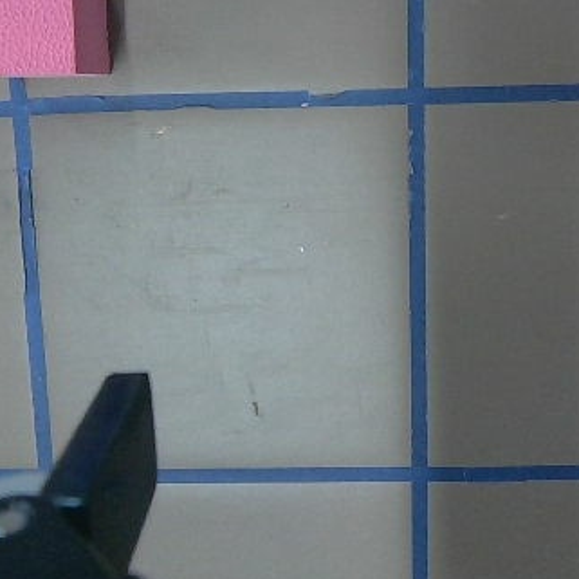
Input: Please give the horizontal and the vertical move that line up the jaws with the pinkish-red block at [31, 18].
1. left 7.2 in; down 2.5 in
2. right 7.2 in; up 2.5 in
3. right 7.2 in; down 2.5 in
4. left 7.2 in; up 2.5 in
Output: 4
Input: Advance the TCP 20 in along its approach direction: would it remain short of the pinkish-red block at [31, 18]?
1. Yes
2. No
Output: 2
